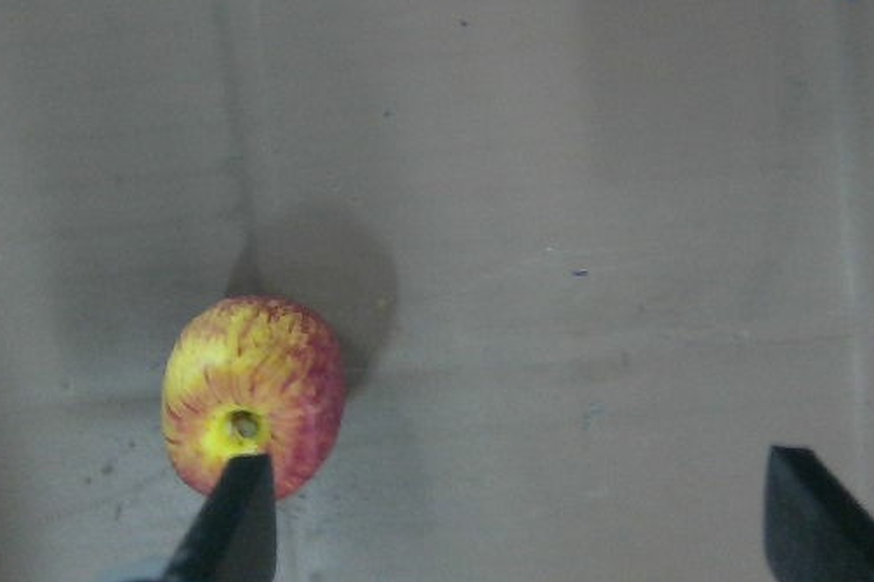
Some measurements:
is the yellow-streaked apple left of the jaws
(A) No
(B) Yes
B
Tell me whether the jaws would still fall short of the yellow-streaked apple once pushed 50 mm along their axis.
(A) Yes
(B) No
A
